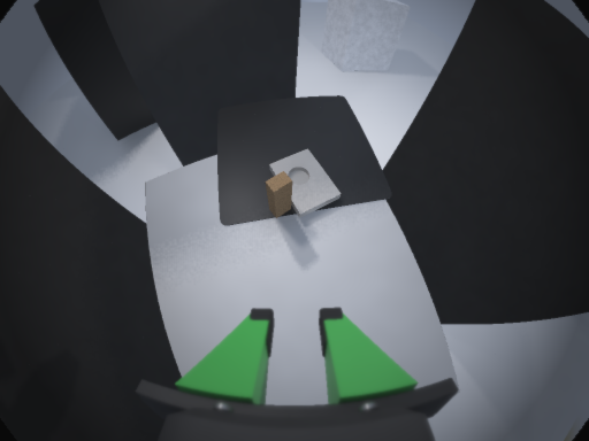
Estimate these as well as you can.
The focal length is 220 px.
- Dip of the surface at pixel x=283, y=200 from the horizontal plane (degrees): 90°
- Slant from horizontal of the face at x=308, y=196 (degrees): 0°
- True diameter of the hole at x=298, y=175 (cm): 4.7 centimeters
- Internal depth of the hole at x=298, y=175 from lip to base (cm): 1.3 centimeters
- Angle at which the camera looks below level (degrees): 68°
